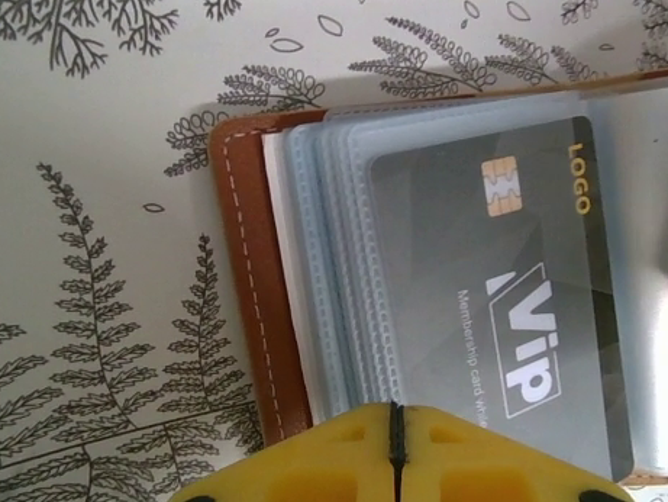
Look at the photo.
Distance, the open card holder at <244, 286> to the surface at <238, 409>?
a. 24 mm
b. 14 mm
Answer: a. 24 mm
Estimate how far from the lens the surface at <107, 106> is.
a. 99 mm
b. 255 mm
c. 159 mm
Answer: a. 99 mm
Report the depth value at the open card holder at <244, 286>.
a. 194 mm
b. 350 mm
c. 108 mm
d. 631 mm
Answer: c. 108 mm
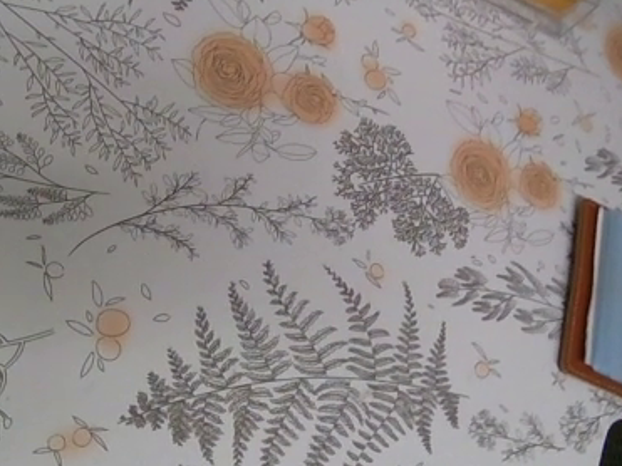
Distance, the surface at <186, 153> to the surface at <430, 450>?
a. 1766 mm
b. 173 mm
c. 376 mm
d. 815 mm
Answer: b. 173 mm
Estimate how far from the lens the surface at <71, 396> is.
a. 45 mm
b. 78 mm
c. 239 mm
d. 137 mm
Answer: c. 239 mm
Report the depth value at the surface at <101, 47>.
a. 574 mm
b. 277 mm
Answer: b. 277 mm
